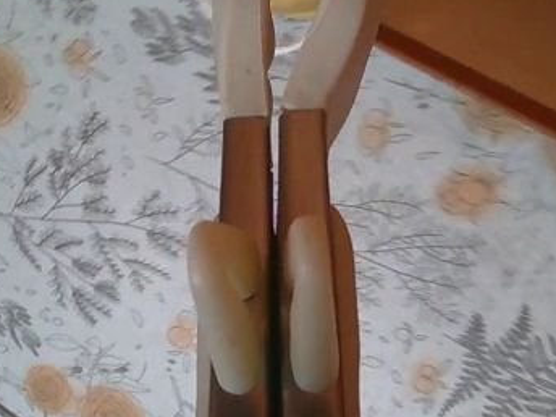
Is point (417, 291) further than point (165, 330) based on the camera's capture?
No

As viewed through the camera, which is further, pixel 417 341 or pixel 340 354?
pixel 417 341

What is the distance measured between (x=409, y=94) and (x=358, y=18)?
0.536 ft

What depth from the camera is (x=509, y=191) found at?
252 millimetres

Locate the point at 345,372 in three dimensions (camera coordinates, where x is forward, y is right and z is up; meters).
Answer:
(0.079, 0.009, -0.021)

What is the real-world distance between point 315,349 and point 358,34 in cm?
5.2

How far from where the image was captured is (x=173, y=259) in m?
0.298

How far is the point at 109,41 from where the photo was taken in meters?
0.296

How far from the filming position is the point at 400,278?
0.880ft

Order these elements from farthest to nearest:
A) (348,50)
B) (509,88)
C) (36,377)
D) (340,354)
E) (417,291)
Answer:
(36,377) > (417,291) > (509,88) > (348,50) > (340,354)

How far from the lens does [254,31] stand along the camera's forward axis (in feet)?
0.335

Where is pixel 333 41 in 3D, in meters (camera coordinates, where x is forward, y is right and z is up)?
(0.101, 0.009, 0.026)

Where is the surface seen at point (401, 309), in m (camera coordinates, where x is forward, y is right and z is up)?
(0.269, 0.053, -0.044)

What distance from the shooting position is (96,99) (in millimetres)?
301

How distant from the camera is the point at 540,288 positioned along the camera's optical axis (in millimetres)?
253

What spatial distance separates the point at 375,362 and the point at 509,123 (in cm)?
11.4

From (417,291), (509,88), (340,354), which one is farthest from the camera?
(417,291)

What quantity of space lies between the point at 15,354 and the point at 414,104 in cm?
24.2

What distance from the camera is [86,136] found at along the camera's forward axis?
304mm

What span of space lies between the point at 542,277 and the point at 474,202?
4.0 cm

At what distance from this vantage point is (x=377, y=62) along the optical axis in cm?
26.3

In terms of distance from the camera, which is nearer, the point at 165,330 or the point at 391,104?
the point at 391,104
